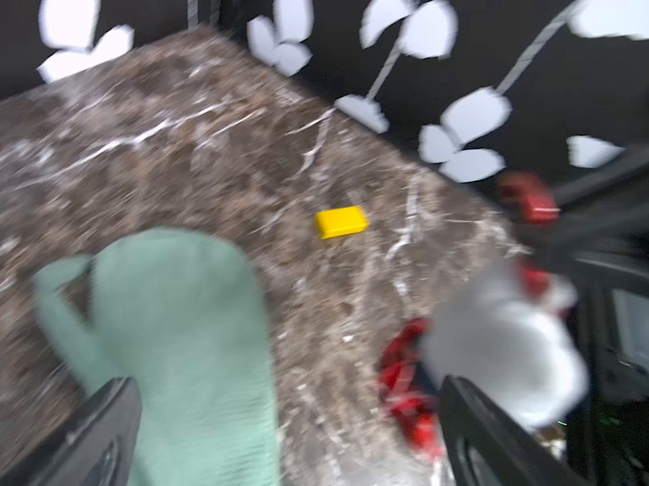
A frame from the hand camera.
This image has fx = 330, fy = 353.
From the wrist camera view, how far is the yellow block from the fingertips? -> ~31.8 centimeters.
